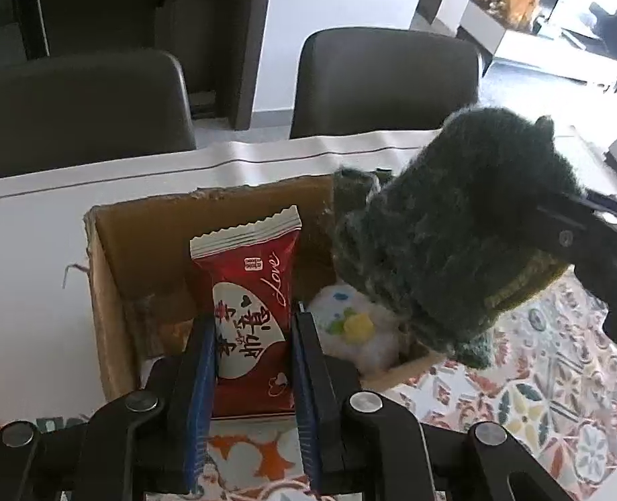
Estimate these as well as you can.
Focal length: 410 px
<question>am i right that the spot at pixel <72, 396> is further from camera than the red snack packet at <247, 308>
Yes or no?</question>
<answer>Yes.</answer>
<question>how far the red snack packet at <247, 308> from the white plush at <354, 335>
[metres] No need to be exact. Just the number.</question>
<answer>0.23</answer>
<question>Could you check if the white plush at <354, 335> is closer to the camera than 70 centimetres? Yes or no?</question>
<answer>Yes.</answer>
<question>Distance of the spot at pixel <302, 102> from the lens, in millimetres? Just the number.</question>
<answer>564</answer>
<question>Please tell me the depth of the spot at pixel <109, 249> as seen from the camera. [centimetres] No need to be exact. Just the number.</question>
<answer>28</answer>
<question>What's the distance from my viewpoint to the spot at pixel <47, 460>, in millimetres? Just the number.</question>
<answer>62</answer>
